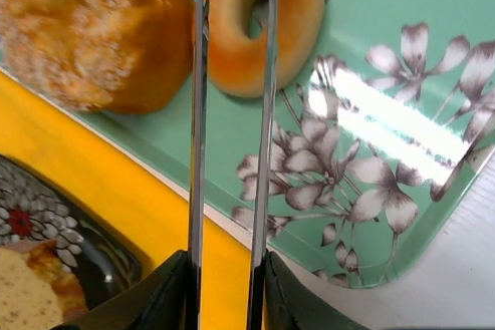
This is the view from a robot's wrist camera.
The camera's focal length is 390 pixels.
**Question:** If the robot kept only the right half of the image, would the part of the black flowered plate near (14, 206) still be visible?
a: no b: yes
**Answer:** a: no

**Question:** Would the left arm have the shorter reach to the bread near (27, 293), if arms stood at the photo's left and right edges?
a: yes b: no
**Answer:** a: yes

